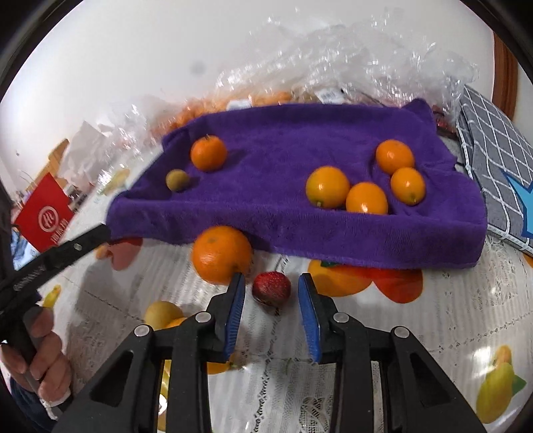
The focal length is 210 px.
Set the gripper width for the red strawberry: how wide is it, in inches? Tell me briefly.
The width of the red strawberry is 0.9 in.
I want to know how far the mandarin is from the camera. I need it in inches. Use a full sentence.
The distance between the lens and the mandarin is 8.1 in.
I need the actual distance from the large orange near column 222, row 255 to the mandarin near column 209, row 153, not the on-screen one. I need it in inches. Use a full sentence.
Between the large orange and the mandarin, the distance is 5.3 in.
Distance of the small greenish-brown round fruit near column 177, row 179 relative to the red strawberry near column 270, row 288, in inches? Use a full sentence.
Measured in 3D, the distance from the red strawberry to the small greenish-brown round fruit is 6.3 in.
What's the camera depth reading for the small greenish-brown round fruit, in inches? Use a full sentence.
The small greenish-brown round fruit lies at roughly 8.0 in from the camera.
